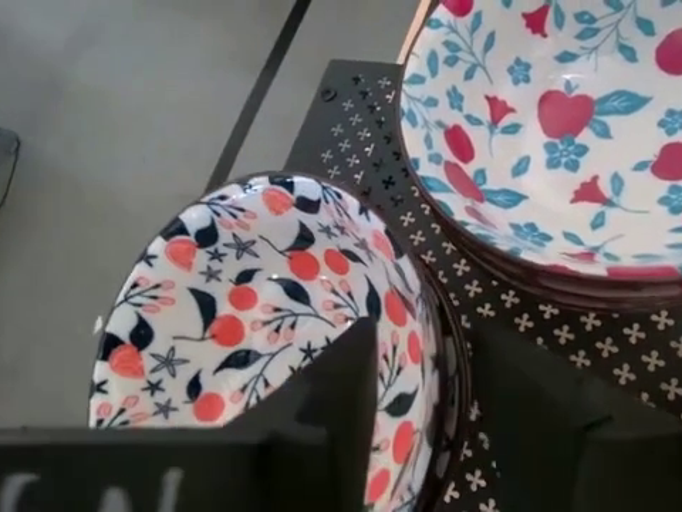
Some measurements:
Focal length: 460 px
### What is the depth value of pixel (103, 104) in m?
2.06

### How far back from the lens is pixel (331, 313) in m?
0.18

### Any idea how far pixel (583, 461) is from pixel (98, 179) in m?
2.12

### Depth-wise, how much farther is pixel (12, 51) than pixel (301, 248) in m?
2.34

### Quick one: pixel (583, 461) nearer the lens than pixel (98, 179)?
Yes.

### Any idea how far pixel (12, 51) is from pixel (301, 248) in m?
3.04

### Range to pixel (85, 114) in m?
2.08

